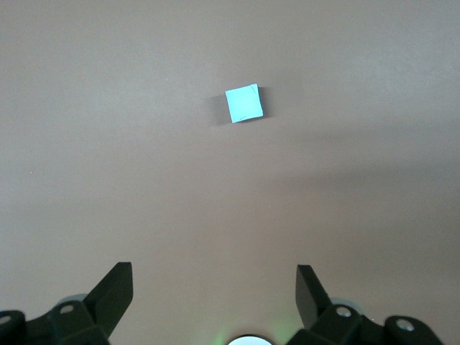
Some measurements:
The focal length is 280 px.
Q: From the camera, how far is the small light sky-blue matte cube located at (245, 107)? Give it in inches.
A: ~21 in
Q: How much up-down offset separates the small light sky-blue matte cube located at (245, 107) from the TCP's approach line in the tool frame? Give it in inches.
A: up by 6 in
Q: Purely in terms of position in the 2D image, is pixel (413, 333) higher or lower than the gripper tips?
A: lower
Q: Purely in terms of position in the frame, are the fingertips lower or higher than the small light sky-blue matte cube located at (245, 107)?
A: lower
